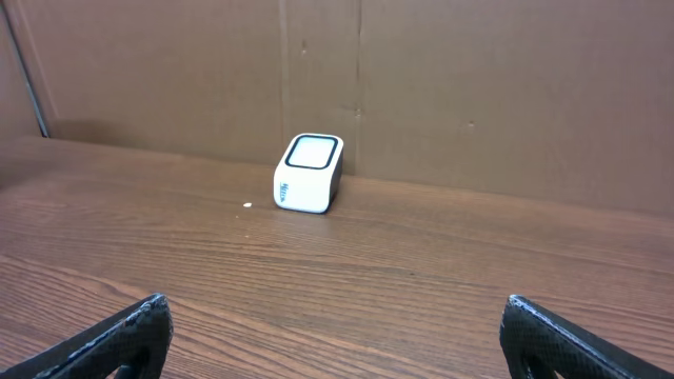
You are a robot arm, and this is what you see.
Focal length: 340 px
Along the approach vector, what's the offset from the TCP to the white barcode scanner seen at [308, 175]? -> About 397 millimetres
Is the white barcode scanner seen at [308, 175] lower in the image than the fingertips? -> No
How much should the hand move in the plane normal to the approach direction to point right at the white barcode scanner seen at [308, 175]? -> Left 41 millimetres; down 122 millimetres
